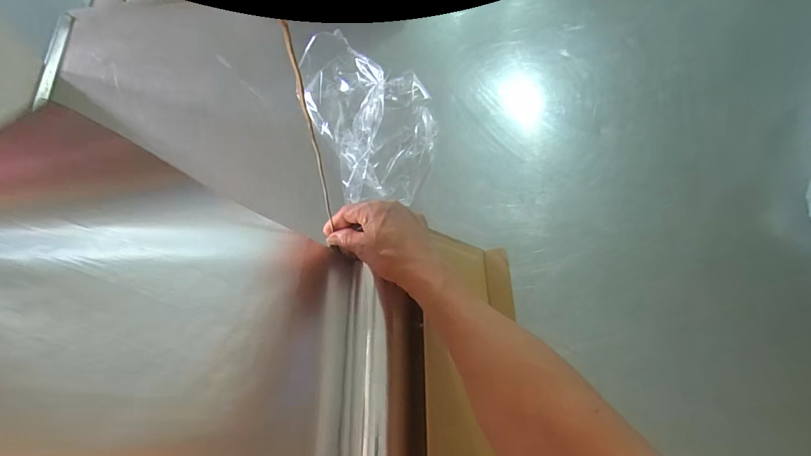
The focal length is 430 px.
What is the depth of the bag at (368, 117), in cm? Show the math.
Opposite edges: (338, 30), (409, 206)
True size ≈ 30.9 cm
Apparent size = √((409 - 338)² + (206 - 30)²) = 190 px
Distance from the camera = focal length × true size / apparent size = 430 × 30.9 / 190 = 69.9 cm
